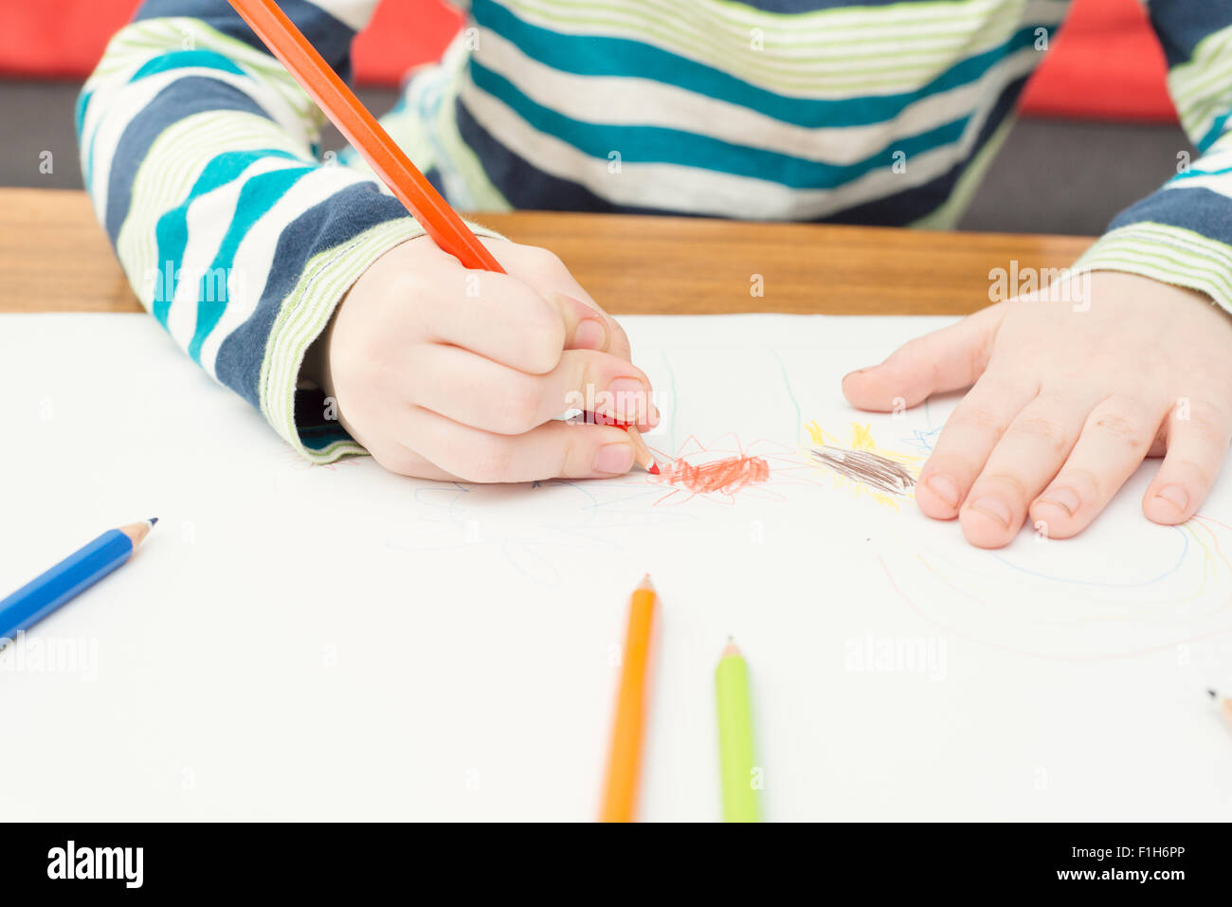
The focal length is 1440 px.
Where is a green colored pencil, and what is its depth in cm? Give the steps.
Position in the image: (737, 739)
Edge pixels: (728, 641), (743, 821)
Size in the image = sqrt((743 - 728)^2 + (821 - 641)^2) = 181 px
Real size ≈ 3.7 cm
Depth = focal length * real size / size in the image = 1440 * 3.7 / 181 = 29.4 cm
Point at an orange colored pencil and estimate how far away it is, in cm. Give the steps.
Position in the image: (631, 709)
Edge pixels: (616, 820), (648, 573)
Size in the image = sqrt((648 - 616)^2 + (820 - 573)^2) = 249 px
Real size ≈ 5.1 cm
Depth = focal length * real size / size in the image = 1440 * 5.1 / 249 = 29.5 cm
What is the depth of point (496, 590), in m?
0.338
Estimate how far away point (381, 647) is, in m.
0.320
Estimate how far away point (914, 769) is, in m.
0.293
